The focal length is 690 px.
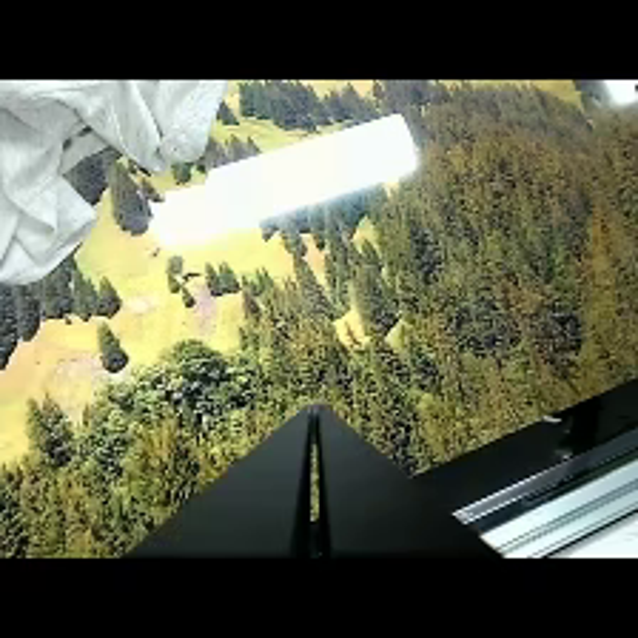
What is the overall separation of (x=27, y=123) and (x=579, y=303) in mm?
483

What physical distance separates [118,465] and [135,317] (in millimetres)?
117

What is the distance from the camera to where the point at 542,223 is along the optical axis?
2.022ft

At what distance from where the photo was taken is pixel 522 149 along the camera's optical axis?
0.627 m

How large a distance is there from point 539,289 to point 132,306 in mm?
351

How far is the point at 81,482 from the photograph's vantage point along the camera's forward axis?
52.0cm

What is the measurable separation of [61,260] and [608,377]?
47.5 centimetres

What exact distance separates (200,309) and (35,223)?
0.147 m

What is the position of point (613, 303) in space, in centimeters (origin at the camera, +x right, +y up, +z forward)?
(28.4, 2.4, 61.4)

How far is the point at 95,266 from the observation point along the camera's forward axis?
552 mm

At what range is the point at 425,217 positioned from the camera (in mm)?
600

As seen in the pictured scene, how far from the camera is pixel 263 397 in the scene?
0.551m

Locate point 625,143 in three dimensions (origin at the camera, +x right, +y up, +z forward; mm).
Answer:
(308, 175, 644)

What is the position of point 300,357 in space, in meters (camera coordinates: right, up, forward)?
(0.002, -0.023, 0.562)

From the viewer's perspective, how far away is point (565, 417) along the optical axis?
1.938ft

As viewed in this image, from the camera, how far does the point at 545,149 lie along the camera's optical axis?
63.1 cm

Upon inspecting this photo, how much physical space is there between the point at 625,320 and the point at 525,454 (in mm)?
155

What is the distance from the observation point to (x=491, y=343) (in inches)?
23.16
